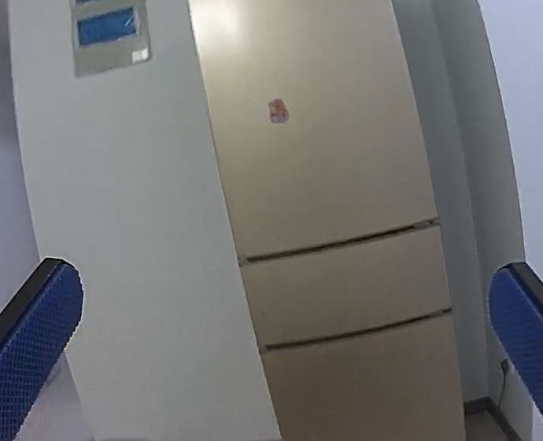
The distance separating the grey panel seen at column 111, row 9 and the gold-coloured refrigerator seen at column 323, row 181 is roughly 3.7 ft.
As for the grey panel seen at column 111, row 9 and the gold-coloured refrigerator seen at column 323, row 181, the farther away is the grey panel.
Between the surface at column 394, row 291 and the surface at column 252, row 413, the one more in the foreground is the surface at column 394, row 291.
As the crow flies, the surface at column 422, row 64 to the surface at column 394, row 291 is 2.9 ft.
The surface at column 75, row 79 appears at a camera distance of 5.7 ft.
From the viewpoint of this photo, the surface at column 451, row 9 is 4.5 ft away.
